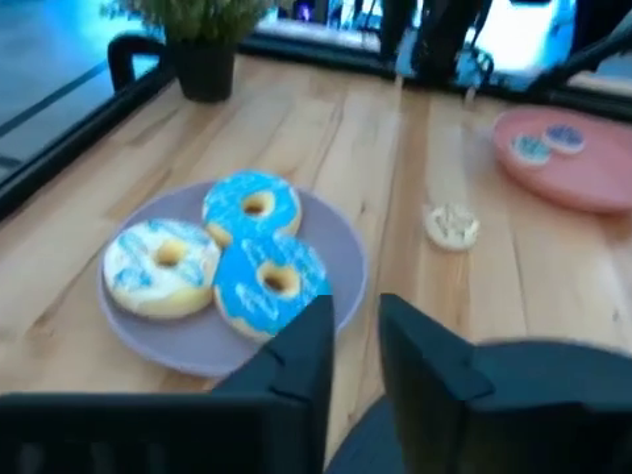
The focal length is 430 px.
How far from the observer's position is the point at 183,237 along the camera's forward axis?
319 millimetres

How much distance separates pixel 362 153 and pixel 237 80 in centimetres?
23.9

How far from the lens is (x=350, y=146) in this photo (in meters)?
0.505

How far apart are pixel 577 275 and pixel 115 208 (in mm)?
422

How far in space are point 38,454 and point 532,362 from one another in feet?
1.082

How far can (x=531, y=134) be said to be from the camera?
53.3 centimetres

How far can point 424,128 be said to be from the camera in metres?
0.556

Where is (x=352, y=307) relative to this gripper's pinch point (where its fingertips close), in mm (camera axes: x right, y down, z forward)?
(14, 29, 190)

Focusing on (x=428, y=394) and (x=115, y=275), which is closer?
(x=428, y=394)

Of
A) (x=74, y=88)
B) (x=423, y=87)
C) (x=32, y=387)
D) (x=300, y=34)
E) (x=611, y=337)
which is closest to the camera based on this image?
(x=32, y=387)

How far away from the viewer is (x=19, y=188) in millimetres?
382

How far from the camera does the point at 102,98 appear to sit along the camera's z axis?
2.275 metres

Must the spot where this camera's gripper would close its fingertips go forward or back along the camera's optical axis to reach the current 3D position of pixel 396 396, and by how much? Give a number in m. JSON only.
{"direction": "back", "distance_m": 0.024}

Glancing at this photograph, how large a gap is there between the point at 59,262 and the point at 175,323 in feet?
0.399

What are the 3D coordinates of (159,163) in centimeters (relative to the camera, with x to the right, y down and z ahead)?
(-16.4, -7.7, 44.9)

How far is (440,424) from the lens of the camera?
0.064 metres

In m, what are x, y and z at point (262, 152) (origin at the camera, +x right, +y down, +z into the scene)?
(-0.060, -0.095, 0.482)

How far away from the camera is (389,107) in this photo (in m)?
0.590

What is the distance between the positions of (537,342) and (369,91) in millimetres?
433

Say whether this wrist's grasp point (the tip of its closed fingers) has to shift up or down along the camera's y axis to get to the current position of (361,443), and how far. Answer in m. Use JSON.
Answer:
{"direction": "down", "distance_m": 0.103}

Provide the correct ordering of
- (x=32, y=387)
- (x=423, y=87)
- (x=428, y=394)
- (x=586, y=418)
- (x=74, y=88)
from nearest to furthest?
(x=586, y=418) < (x=428, y=394) < (x=32, y=387) < (x=423, y=87) < (x=74, y=88)

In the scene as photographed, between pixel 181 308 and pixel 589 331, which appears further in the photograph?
pixel 589 331

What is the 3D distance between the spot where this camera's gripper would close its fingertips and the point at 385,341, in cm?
1.7

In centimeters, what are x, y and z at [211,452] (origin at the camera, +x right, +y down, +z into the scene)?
(-0.9, 1.8, 3.6)

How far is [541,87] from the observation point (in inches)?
23.98

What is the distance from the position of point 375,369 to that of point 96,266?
9.07 inches
